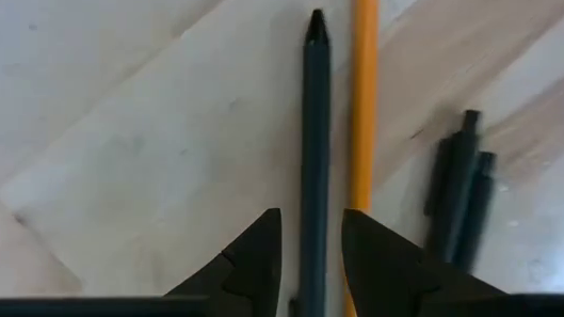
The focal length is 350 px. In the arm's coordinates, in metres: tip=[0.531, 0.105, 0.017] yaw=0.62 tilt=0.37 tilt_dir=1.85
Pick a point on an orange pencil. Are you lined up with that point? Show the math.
Orange pencil: at (364, 116)
Spot straight below the gripper: (310, 220)
Offset right in the image: about 0.020 m
Offset up in the image: about 0.036 m
Image right, in the arm's axes = (cos(yaw), sin(yaw)) = (cos(0.62), sin(0.62)) = (0.814, 0.581)
Image up, in the arm's axes = (-sin(yaw), cos(yaw)) = (-0.581, 0.814)
Move = offset right * image right + offset up * image up = 0.020 * (0.814, 0.581) + 0.036 * (-0.581, 0.814) = (-0.005, 0.041) m
Goal = tip + move = (0.531, 0.105) + (-0.005, 0.041) = (0.526, 0.146) m
Length of the move = sqrt((-0.005)^2 + 0.041^2) = 0.041 m
Lined up (within 0.02 m)? 0.041 >= 0.02, so no
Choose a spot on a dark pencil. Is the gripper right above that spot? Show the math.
Dark pencil: at (316, 159)
Spot straight below the gripper: (310, 220)
Offset right in the image: about 0.002 m
Offset up in the image: about 0.021 m
Image right, in the arm's axes = (cos(yaw), sin(yaw)) = (cos(0.62), sin(0.62)) = (0.814, 0.581)
Image up, in the arm's axes = (-sin(yaw), cos(yaw)) = (-0.581, 0.814)
Move = offset right * image right + offset up * image up = 0.002 * (0.814, 0.581) + 0.021 * (-0.581, 0.814) = (-0.011, 0.018) m
Goal = tip + move = (0.531, 0.105) + (-0.011, 0.018) = (0.520, 0.123) m
Length of the move = sqrt((-0.011)^2 + 0.018^2) = 0.021 m
Lined up (within 0.02 m)? 0.021 >= 0.02, so no
